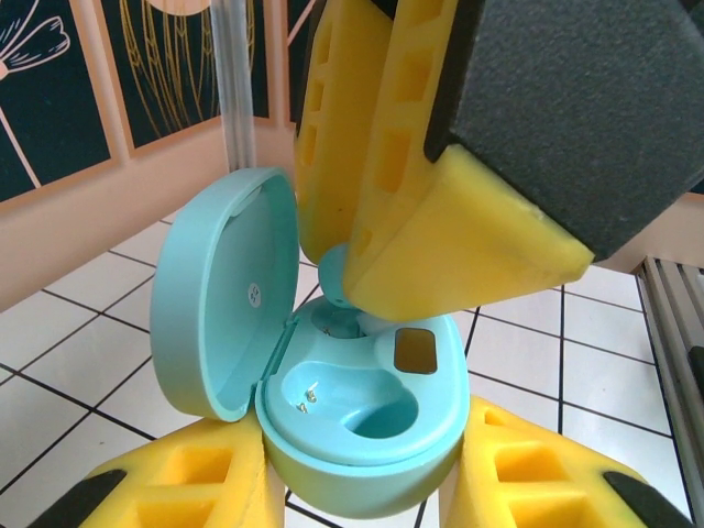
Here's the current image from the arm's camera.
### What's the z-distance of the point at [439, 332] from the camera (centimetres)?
Around 9.4 centimetres.

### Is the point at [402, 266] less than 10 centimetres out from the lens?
Yes.

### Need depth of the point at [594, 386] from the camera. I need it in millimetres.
Around 448 millimetres.

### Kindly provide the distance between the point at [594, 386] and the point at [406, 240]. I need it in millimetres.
Around 472 millimetres.

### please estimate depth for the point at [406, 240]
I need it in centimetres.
Around 6.6 centimetres.

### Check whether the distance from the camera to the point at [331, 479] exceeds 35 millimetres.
Yes.

